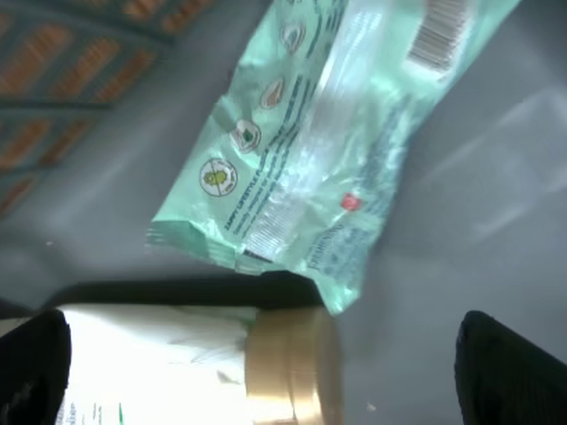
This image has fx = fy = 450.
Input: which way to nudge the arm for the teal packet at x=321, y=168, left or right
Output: right
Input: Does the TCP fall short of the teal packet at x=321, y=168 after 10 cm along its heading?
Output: no
